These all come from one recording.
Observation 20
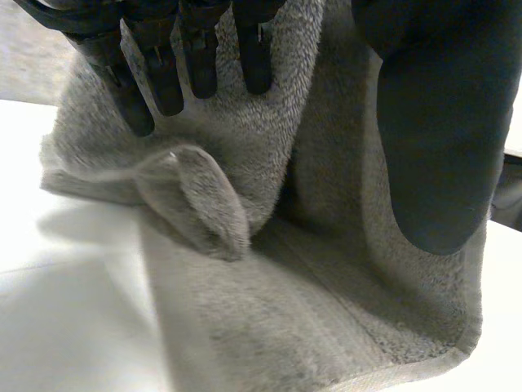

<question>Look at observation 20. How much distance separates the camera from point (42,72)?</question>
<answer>About 57 centimetres from the camera.</answer>
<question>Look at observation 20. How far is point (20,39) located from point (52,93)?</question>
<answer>My estimate is 9 centimetres.</answer>
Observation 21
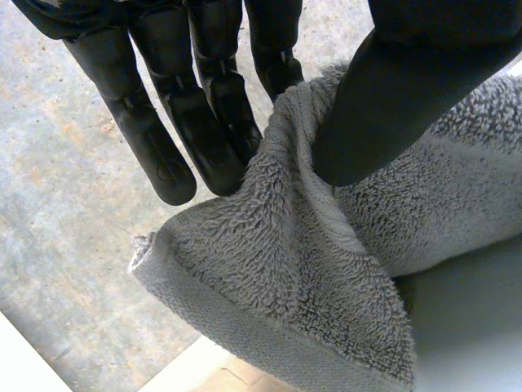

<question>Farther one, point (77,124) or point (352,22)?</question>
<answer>Point (352,22), it's more distant.</answer>
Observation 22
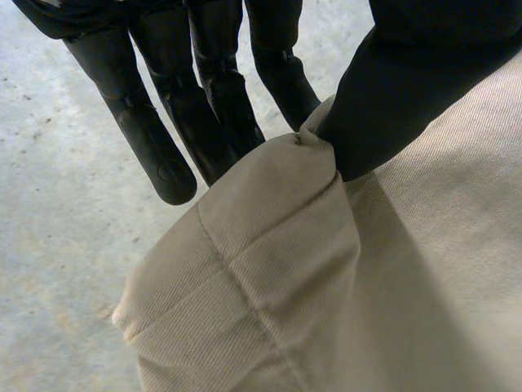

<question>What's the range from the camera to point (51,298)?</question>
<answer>Point (51,298) sits about 55 centimetres away.</answer>
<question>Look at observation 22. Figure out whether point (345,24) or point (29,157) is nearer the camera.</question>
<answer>Point (29,157) is the nearer one.</answer>
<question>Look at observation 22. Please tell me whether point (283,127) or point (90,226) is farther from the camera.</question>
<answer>Point (283,127) sits farther back.</answer>
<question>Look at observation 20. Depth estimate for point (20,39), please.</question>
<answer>Close to 54 centimetres.</answer>
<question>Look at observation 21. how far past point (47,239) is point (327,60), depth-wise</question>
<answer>13 centimetres behind.</answer>
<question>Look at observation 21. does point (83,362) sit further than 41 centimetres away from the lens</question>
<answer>yes</answer>
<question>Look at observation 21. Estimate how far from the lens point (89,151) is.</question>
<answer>The camera is 57 centimetres from point (89,151).</answer>
